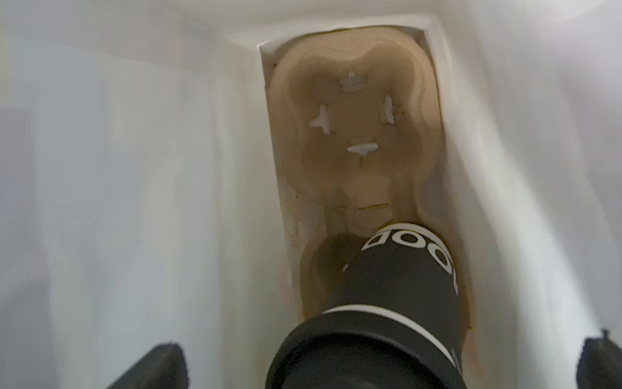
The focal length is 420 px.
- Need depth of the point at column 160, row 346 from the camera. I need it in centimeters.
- 10.1 centimeters
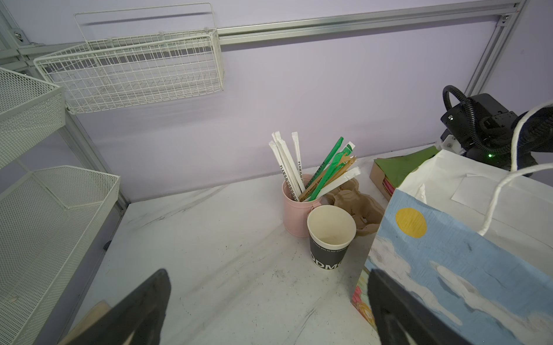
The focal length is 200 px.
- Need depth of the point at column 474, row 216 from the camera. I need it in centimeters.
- 26.0 centimeters
